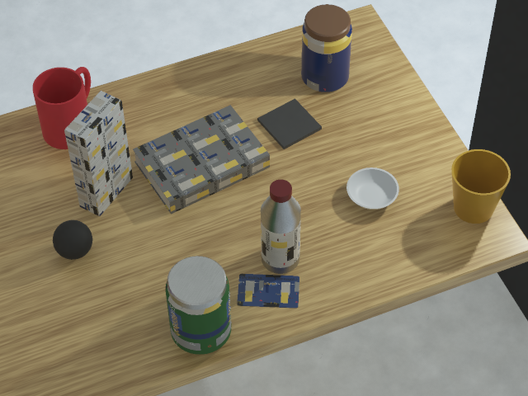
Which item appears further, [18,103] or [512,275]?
[18,103]

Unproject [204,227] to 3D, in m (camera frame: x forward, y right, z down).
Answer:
(1.861, -0.088, 0.043)

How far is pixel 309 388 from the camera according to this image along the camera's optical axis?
8.258ft

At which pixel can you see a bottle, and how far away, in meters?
(280, 228), 1.723 meters

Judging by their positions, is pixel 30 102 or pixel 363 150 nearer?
pixel 363 150

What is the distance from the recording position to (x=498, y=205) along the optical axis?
1881 millimetres

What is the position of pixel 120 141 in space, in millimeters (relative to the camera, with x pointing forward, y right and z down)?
(1828, -208, -82)

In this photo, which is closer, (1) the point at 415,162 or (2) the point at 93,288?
(2) the point at 93,288

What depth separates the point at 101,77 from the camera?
3.037 metres

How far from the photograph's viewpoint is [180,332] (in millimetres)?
1693

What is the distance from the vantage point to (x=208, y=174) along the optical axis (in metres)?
1.883

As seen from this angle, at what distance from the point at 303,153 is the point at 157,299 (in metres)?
0.340

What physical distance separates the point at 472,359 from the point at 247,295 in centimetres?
90.7

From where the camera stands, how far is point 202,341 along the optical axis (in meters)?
1.697

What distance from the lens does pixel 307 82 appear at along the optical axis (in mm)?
2016

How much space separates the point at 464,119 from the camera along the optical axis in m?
2.946

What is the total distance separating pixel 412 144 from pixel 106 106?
0.486 m

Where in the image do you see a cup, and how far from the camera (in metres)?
(478, 179), 1.873 metres

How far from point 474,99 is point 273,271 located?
1.315 meters
